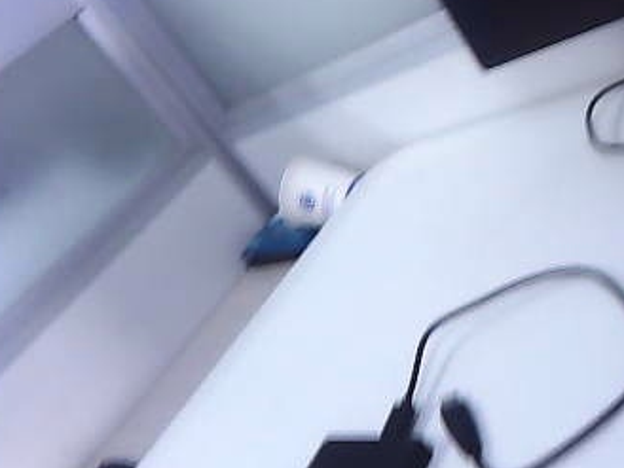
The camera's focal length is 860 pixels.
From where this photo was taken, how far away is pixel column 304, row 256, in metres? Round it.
approximately 0.80 metres
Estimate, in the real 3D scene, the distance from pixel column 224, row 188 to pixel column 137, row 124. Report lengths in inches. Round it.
approximately 5 inches
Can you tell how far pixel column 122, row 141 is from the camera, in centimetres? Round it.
approximately 100 centimetres
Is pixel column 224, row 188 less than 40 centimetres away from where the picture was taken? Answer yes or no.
no
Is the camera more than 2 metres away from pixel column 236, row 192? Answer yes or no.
no
